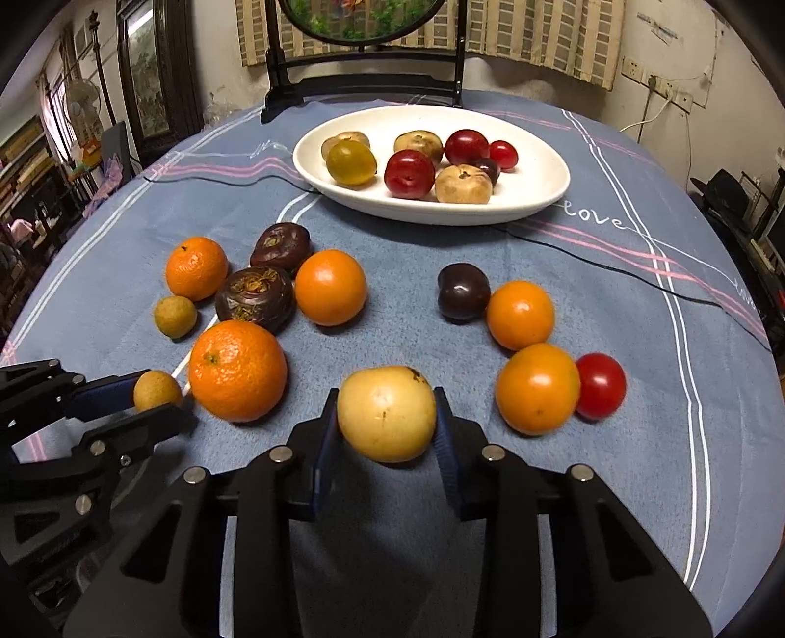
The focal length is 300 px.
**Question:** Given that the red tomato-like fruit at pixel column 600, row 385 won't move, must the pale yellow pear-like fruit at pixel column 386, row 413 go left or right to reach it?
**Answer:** right

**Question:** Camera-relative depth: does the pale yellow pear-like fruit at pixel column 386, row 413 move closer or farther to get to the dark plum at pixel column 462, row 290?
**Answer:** farther

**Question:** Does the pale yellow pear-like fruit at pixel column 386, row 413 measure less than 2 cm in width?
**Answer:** Nope.

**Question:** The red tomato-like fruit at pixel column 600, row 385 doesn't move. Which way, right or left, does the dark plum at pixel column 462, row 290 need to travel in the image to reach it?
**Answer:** right

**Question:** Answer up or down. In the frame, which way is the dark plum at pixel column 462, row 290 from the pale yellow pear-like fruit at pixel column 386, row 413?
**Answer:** up

